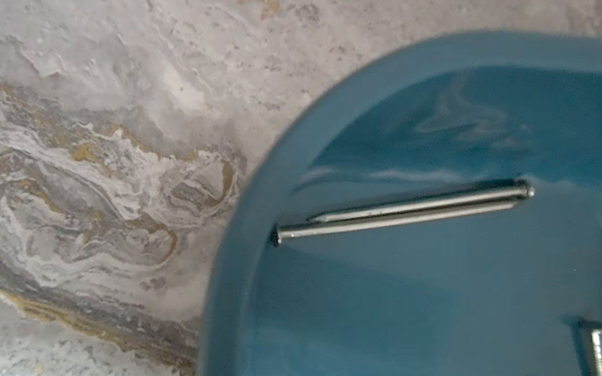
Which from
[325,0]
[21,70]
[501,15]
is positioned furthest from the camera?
[501,15]

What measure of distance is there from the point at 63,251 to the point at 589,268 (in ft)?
0.577

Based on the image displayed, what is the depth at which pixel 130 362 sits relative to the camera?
10.8 cm

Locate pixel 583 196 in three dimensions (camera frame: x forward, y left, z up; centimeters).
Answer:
(15.4, -9.1, -0.2)

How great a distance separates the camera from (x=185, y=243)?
0.371 ft

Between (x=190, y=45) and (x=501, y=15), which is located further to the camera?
(x=501, y=15)

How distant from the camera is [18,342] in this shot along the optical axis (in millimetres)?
97

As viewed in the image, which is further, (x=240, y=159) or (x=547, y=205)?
(x=547, y=205)

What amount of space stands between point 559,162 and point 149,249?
0.443ft

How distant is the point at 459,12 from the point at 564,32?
0.040m

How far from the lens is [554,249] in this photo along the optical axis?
152 millimetres

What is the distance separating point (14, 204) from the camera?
9.5 centimetres

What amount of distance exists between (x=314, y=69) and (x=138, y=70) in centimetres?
5.6

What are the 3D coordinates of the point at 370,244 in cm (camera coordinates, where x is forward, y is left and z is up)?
(12.9, -2.0, -1.7)

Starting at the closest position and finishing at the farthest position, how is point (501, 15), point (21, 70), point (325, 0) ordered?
point (21, 70) < point (325, 0) < point (501, 15)

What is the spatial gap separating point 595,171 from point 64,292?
177mm

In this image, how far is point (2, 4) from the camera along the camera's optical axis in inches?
3.64

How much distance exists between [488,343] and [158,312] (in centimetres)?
11.0

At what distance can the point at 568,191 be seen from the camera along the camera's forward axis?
152 millimetres

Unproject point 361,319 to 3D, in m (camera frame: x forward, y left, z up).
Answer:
(0.129, -0.017, -0.039)

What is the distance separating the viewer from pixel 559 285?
15.3 centimetres

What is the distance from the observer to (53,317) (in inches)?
3.94

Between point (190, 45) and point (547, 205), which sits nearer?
point (190, 45)
